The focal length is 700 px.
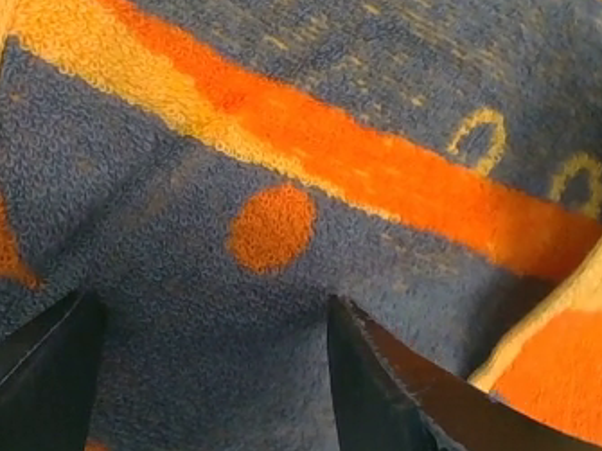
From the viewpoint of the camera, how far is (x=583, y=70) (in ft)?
0.552

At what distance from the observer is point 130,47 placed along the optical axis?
13.3cm

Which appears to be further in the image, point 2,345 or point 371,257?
point 371,257

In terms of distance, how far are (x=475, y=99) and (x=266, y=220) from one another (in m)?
0.055

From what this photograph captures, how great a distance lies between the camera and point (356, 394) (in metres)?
0.121

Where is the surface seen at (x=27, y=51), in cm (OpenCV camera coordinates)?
(-5.1, -3.3, 12.7)

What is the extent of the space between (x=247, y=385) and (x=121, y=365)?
0.098ft

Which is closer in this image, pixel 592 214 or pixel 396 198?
pixel 396 198

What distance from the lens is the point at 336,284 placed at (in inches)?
6.45

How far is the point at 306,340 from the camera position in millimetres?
166

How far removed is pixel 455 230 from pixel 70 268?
0.293ft

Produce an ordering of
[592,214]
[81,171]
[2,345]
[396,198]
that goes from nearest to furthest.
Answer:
[2,345] → [81,171] → [396,198] → [592,214]

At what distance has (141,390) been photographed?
0.157 m

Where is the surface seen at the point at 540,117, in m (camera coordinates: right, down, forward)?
(0.056, -0.026, 0.169)

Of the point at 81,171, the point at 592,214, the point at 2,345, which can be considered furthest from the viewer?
the point at 592,214

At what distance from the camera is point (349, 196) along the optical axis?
15.8 centimetres

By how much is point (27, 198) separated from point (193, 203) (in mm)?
33

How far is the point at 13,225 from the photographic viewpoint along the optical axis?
0.442 feet

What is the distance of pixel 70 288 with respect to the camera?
0.145 metres

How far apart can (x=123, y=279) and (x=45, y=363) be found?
0.039 m

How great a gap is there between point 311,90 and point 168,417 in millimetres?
81

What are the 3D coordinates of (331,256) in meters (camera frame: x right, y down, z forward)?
(0.007, 0.007, 0.161)

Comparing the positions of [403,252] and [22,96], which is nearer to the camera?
[22,96]
